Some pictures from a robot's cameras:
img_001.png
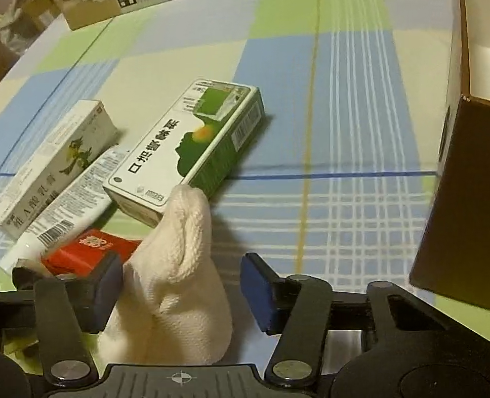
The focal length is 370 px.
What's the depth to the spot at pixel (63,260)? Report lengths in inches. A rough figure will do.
7 inches

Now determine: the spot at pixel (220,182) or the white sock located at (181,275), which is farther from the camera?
the spot at pixel (220,182)

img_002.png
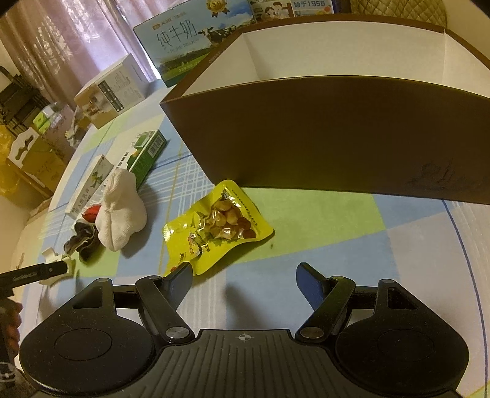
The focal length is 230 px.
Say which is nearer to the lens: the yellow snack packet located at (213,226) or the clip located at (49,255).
the yellow snack packet

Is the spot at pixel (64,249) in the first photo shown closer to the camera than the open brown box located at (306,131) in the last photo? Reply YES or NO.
NO

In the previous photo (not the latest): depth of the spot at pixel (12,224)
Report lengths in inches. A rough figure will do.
9 inches

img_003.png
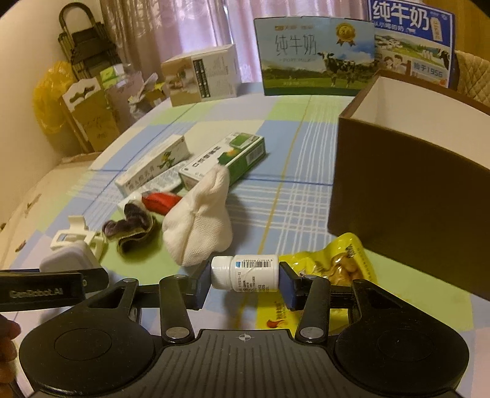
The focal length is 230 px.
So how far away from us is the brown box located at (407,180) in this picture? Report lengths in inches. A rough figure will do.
5 inches

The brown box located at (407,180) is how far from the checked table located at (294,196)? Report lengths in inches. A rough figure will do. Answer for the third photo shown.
6 inches

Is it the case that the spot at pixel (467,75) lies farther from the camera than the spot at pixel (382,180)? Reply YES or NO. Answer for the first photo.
NO

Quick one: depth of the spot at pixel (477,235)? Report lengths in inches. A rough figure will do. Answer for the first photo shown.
5 inches

